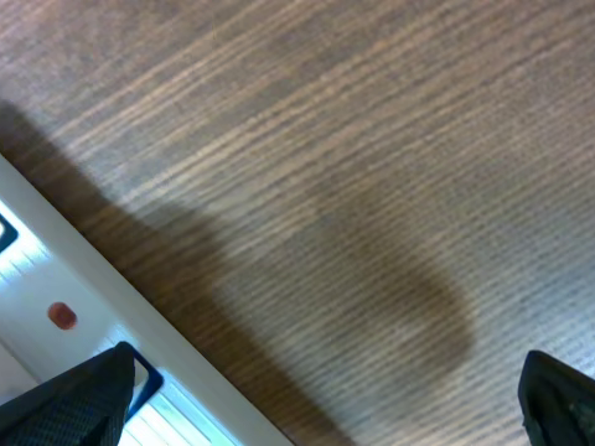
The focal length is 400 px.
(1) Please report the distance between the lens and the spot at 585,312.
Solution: 10.4 centimeters
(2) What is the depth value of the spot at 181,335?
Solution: 12.2 centimeters
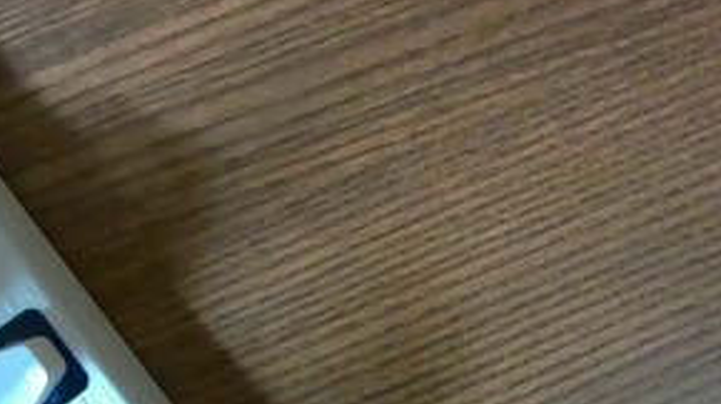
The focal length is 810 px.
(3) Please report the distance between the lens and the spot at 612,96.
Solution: 13.8 centimeters
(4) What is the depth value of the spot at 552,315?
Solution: 13.7 centimeters
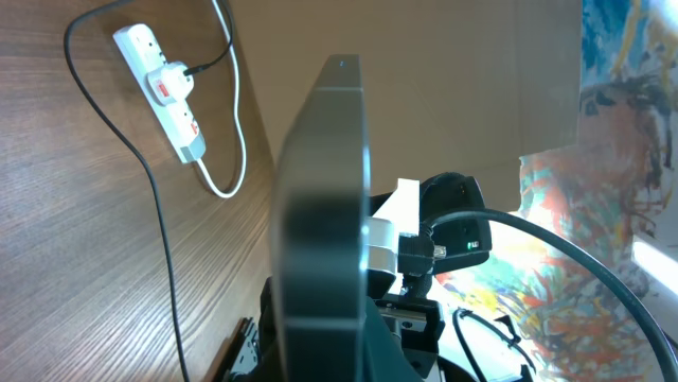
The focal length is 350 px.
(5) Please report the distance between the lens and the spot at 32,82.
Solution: 33.3 centimeters
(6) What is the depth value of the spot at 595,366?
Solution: 256.2 centimeters
